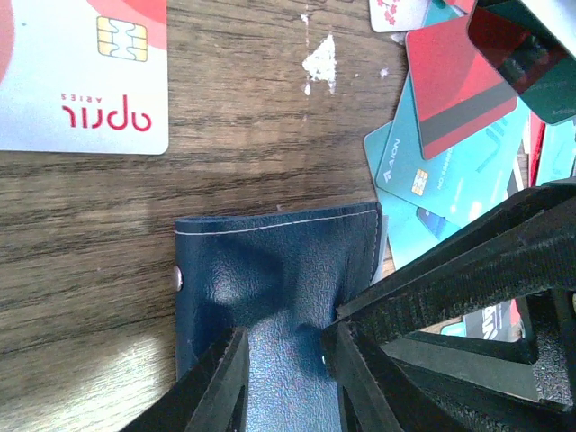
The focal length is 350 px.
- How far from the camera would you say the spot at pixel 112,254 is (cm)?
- 9 centimeters
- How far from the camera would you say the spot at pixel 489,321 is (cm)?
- 23 centimeters
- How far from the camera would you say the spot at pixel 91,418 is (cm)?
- 10 centimeters
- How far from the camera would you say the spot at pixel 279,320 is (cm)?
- 11 centimeters
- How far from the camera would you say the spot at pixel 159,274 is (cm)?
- 10 centimeters
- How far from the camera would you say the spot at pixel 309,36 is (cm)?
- 12 centimeters
